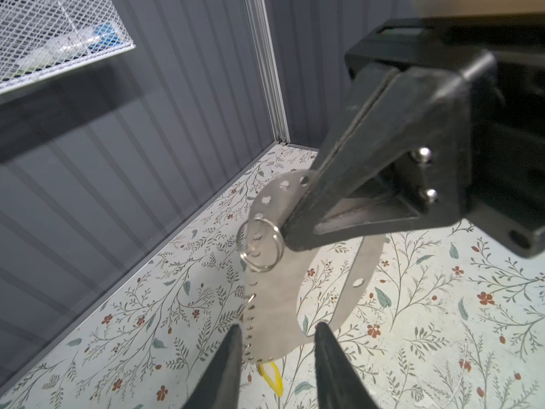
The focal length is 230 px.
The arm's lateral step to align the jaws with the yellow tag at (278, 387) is 3 millimetres to the right.
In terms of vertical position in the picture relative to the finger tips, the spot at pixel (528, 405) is further down.
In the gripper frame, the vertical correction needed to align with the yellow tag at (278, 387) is 253 millimetres down.
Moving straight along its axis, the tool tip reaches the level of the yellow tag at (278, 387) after 111 millimetres.
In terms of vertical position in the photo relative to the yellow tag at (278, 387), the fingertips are further up.
